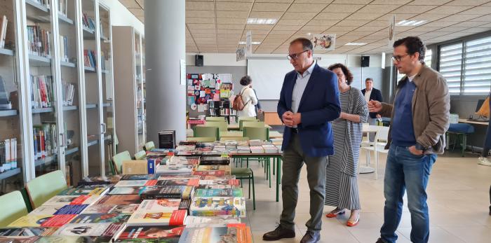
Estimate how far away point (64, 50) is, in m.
3.293
